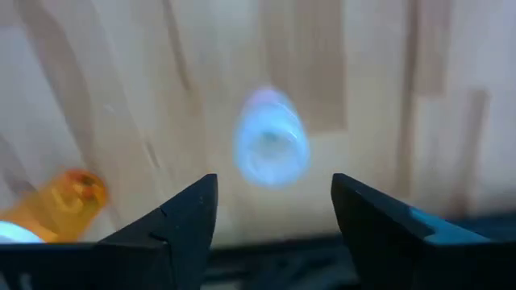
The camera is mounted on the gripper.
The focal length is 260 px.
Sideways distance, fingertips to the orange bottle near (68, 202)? left by 13 cm
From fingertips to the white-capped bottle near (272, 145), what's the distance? roughly 2 cm
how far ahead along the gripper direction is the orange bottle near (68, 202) roughly 4 cm
